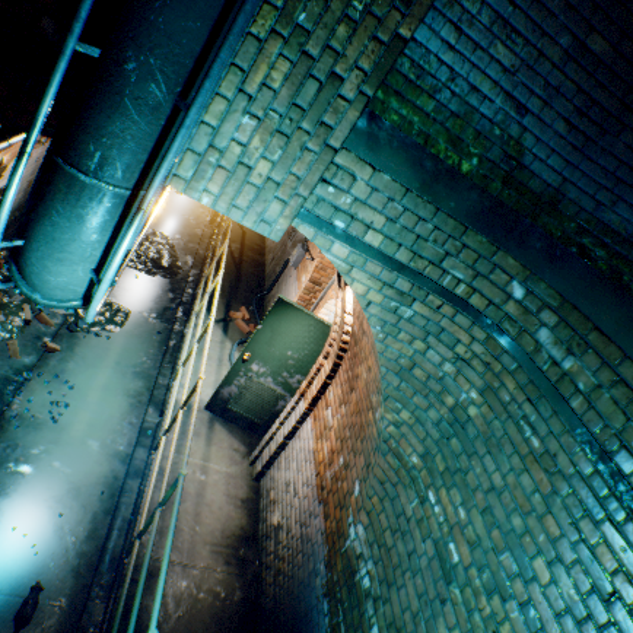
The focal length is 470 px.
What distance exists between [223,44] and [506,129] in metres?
1.82

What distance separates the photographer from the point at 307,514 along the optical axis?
16.7ft

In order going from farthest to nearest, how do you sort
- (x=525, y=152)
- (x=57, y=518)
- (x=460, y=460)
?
(x=57, y=518), (x=460, y=460), (x=525, y=152)

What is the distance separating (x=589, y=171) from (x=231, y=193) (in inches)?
91.0

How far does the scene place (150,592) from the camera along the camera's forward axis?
4.89m

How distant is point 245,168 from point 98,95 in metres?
0.87

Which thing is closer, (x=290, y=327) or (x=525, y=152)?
(x=525, y=152)

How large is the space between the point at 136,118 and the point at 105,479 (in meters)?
5.75

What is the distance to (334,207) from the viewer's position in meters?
2.96

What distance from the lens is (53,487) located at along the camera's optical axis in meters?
6.17

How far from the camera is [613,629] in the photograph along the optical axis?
7.37ft

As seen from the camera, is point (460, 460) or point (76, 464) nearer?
point (460, 460)

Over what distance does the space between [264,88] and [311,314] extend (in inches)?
153

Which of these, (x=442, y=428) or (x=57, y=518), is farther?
(x=57, y=518)

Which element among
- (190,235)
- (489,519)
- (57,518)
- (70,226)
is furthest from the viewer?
(190,235)

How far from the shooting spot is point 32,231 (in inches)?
91.4

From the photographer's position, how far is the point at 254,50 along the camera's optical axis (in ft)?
7.56

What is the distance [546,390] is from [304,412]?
134 inches

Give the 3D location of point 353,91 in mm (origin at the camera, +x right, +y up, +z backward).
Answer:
(206, 1249, -2445)

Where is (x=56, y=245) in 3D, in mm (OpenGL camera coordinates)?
(-1234, 352, -2325)

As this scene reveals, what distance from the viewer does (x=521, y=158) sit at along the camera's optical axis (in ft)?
9.35

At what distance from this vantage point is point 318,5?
86.5 inches

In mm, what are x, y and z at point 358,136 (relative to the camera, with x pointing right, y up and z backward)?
(252, 1087, -2687)
